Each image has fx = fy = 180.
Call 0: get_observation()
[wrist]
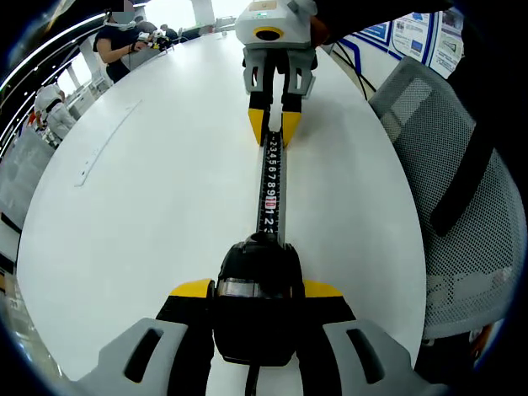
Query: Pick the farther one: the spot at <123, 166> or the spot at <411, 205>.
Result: The spot at <123, 166>
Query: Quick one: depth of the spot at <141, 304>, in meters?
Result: About 0.137 m
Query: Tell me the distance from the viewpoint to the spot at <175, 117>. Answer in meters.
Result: About 0.296 m
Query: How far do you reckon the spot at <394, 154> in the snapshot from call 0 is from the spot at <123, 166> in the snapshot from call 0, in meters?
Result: About 0.459 m
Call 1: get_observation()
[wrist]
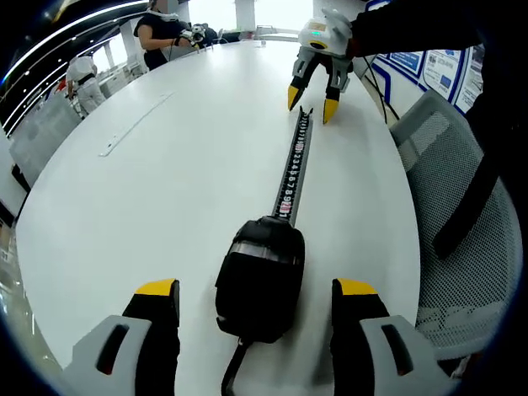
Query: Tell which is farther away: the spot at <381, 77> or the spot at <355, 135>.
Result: The spot at <381, 77>
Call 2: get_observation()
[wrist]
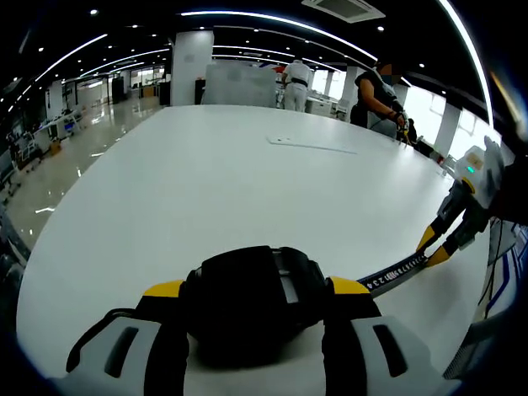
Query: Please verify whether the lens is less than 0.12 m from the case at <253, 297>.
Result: Yes
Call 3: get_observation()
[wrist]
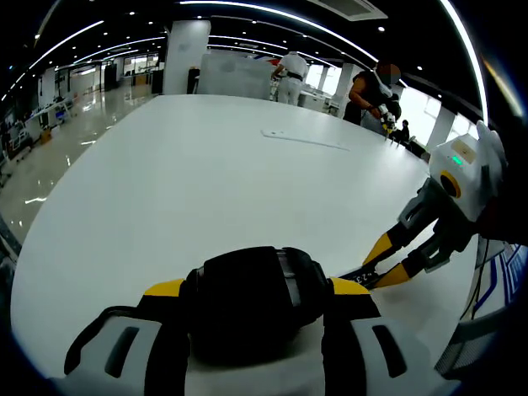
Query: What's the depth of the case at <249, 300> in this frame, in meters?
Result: About 0.068 m
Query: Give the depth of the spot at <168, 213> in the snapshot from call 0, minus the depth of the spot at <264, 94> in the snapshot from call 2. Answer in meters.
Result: -0.793 m
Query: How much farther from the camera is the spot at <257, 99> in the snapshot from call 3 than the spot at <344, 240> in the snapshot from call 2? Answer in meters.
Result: 0.771 m
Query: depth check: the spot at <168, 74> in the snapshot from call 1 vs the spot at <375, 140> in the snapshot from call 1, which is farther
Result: The spot at <168, 74> in the snapshot from call 1
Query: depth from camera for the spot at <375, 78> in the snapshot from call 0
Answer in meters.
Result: About 1.664 m
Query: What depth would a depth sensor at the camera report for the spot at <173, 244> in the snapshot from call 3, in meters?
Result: About 0.167 m
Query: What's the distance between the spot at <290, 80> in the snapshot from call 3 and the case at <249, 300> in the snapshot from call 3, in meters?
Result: About 2.747 m
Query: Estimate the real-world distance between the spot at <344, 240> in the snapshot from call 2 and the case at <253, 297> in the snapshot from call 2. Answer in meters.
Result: About 0.189 m
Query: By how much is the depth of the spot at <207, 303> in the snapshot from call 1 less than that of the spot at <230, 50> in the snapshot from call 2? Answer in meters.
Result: 4.639 m
